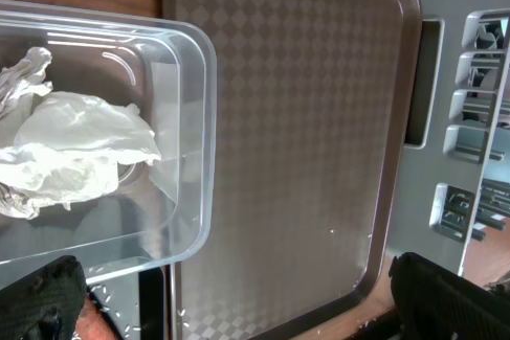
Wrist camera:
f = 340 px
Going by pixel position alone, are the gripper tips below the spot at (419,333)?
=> No.
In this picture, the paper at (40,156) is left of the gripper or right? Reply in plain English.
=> Compared with the jaws, the paper at (40,156) is off to the left.
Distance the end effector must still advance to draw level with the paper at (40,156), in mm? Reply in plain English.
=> Depth-wise, along the approach, the paper at (40,156) lies in front of the fingers by 88 millimetres.
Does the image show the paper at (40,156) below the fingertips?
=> No.
